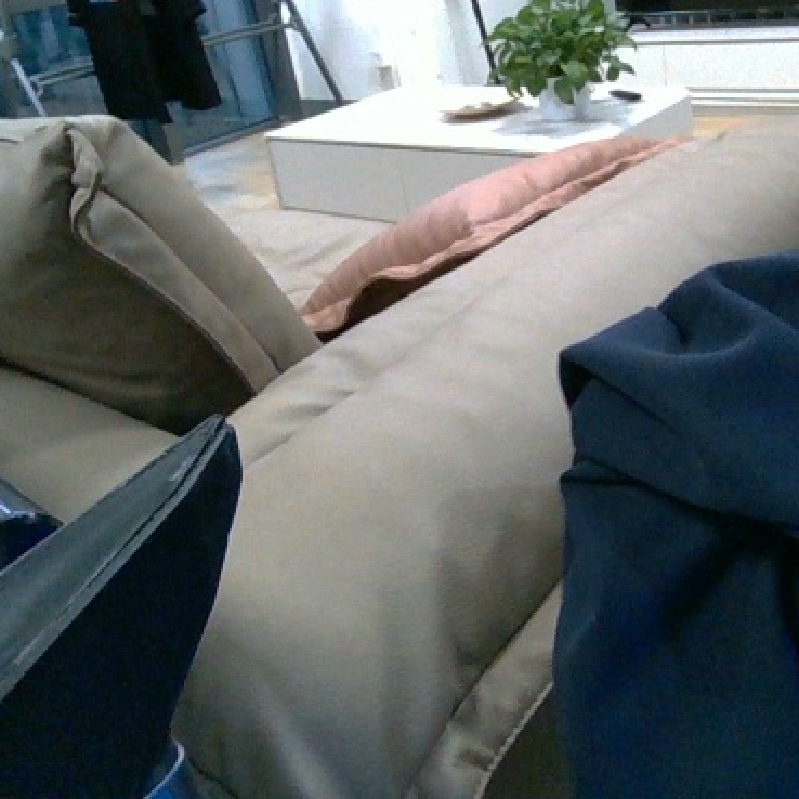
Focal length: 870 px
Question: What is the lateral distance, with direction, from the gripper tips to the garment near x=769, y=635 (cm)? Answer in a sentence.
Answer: Measured sideways from the fingers, the position of the garment near x=769, y=635 is 7.1 centimetres to the right.

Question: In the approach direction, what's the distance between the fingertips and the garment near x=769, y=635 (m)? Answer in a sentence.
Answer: The fingertips would draw level with the garment near x=769, y=635 after a forward move of 0.090 metres.

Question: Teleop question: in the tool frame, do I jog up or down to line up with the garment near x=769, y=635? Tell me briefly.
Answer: It's down.

